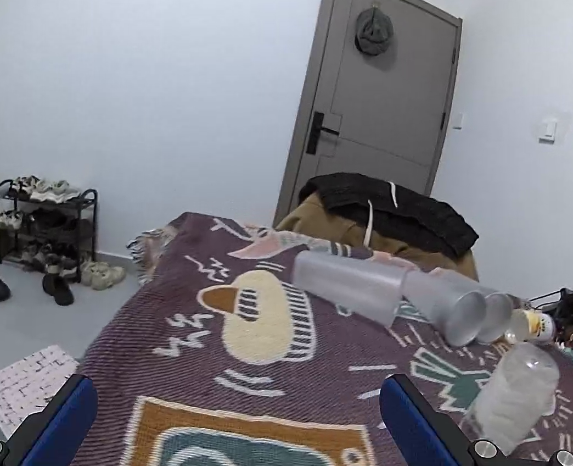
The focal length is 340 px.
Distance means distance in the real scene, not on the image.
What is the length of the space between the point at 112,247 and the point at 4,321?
823 mm

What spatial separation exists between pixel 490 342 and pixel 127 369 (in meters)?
0.536

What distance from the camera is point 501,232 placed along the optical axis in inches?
50.58

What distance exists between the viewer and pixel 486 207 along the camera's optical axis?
56.08 inches

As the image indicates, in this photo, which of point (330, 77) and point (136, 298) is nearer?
point (136, 298)

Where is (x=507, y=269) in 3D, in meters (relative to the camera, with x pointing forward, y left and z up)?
(1.202, -0.943, -0.116)

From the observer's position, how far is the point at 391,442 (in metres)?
0.235

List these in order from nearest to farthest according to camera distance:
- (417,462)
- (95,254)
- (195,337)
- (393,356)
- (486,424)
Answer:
(417,462) → (486,424) → (195,337) → (393,356) → (95,254)

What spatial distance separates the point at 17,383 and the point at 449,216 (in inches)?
43.74

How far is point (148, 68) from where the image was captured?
1581 millimetres

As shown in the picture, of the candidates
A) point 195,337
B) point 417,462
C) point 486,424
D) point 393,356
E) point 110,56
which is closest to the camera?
point 417,462

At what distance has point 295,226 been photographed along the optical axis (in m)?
0.843

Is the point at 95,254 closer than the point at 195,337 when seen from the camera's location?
No

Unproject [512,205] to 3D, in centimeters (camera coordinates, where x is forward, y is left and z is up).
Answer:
(123.9, -99.2, 15.3)

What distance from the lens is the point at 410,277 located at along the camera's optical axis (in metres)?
0.559

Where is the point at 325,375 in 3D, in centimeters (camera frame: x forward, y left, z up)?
(30.7, -4.1, -13.6)

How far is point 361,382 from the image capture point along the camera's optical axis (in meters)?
0.310

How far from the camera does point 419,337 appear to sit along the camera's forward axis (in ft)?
1.424

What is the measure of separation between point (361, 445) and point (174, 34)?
6.328ft

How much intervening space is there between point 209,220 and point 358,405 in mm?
413

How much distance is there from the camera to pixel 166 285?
0.341m

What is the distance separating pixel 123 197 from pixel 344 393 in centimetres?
181.2
